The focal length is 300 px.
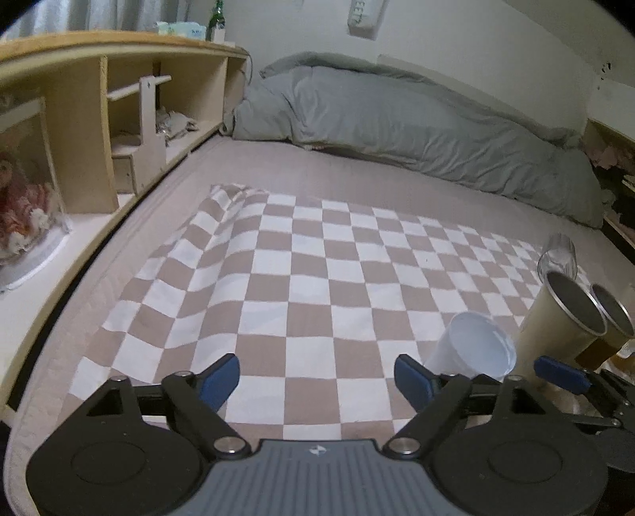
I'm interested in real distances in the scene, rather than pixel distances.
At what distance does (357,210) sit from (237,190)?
0.213m

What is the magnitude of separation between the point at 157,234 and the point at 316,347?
31.0 cm

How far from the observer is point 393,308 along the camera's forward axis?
0.965 feet

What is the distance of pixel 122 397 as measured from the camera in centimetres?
7.5

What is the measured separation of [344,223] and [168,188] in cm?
36.4

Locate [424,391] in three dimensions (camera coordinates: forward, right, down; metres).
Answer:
(0.106, 0.042, 0.040)

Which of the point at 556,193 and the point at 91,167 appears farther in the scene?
the point at 556,193

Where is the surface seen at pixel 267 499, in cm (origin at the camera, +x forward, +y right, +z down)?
(4.4, -0.9, 3.8)

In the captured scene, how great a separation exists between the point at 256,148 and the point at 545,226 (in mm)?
1076

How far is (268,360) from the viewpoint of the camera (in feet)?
0.739

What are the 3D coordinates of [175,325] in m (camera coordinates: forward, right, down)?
(0.269, -0.139, 0.036)

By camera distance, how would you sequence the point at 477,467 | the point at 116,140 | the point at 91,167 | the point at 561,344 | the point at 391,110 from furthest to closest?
the point at 391,110
the point at 116,140
the point at 91,167
the point at 561,344
the point at 477,467

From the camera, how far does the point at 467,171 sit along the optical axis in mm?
960

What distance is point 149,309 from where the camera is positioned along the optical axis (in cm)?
26.1

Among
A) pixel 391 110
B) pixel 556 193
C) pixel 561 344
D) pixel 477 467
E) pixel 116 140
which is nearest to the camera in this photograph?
pixel 477 467

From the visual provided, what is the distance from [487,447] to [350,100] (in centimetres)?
104.9

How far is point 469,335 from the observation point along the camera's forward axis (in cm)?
21.6

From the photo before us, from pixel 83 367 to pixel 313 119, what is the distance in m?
0.909

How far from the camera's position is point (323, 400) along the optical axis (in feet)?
0.682

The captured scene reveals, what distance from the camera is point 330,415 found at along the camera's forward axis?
0.200 meters

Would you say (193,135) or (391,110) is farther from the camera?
(391,110)

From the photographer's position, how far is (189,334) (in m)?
0.254

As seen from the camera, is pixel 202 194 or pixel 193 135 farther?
pixel 193 135
